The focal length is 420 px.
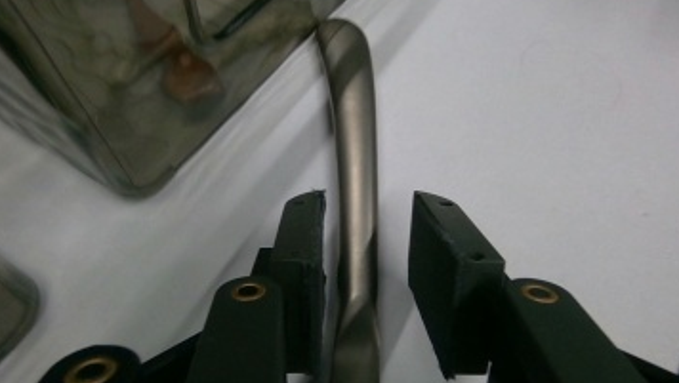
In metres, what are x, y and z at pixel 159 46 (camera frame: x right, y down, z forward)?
(-0.040, -0.032, 0.092)

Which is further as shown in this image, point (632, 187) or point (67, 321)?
point (632, 187)

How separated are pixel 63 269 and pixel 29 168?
0.036m

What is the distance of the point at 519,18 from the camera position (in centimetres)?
17.5

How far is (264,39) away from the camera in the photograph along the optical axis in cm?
12.9

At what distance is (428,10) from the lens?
0.172m

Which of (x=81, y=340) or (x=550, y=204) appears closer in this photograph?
(x=81, y=340)

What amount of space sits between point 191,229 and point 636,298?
0.127m

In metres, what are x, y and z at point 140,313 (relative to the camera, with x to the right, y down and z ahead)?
(-0.050, 0.031, 0.102)

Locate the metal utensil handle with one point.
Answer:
(357, 208)

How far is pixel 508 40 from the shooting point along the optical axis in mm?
167

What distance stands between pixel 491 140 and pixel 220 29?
92mm

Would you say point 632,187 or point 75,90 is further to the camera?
point 632,187

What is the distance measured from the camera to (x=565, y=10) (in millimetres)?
181

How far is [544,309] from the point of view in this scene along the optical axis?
0.064m

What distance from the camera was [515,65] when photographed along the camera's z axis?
0.527ft

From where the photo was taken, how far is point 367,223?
117 millimetres
